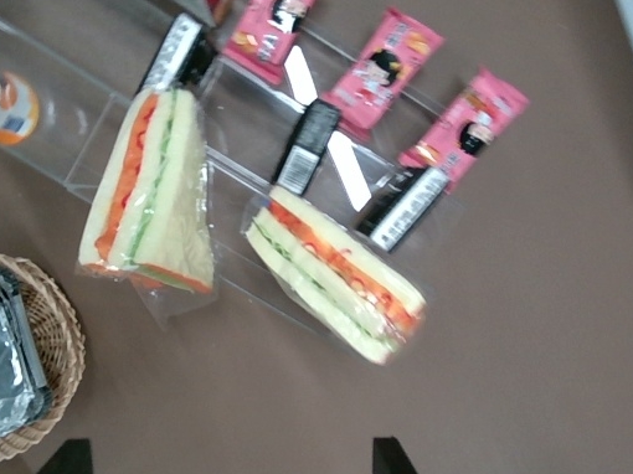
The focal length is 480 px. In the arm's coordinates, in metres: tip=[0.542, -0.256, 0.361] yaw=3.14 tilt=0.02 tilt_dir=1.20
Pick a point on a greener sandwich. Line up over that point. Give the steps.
Greener sandwich: at (154, 191)
Going straight down, the gripper lands at: (261, 279)
Offset right in the picture ≈ -0.057 m
Offset up in the picture ≈ 0.087 m
Picture right, in the arm's axes = (cos(yaw), sin(yaw)) = (cos(3.14), sin(3.14)) = (-1.000, 0.002)
Picture up, in the arm's axes = (-sin(yaw), cos(yaw)) = (-0.002, -1.000)
Move = offset right * picture right + offset up * picture up = -0.057 * (-1.000, 0.002) + 0.087 * (-0.002, -1.000) = (0.057, -0.087) m
Target = tip + move = (0.542, -0.256) + (0.057, -0.087) = (0.599, -0.343) m
Distance to move = sqrt(0.057^2 + (-0.087)^2) = 0.104 m
Lined up to begin with (within 0.02 m)? 0.104 >= 0.02, so no
